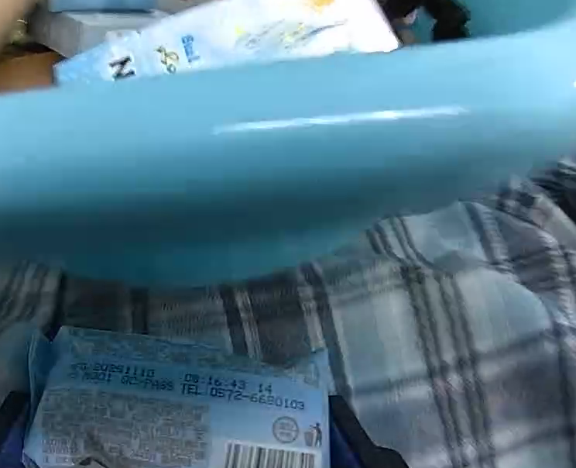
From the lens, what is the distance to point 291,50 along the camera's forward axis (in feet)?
0.370

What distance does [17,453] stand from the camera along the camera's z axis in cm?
8.0

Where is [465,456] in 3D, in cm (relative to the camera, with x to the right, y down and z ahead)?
(5.7, 6.4, 12.6)

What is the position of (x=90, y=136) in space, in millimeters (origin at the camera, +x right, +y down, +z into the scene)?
(-19, -10, 44)

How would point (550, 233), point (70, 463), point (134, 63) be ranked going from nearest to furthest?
point (70, 463), point (134, 63), point (550, 233)

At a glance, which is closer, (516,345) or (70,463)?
(70,463)

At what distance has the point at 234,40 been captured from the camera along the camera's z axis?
112mm

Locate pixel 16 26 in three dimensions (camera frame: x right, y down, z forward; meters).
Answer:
(-0.100, -0.085, 0.152)

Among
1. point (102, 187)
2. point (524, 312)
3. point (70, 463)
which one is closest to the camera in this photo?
point (102, 187)

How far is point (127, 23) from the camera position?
167 millimetres

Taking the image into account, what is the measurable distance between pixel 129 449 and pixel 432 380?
0.095 metres

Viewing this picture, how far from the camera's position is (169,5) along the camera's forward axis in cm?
20.2

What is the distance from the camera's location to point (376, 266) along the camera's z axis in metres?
0.156

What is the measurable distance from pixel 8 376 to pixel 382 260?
123 millimetres

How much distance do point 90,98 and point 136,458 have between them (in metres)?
0.072

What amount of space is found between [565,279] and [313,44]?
4.52 inches

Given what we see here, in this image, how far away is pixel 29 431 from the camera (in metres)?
0.084

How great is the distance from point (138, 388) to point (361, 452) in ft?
0.163

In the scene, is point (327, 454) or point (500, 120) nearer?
point (500, 120)

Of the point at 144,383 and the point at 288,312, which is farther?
the point at 288,312

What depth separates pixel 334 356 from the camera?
0.140 meters

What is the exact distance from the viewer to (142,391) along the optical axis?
9.5 centimetres
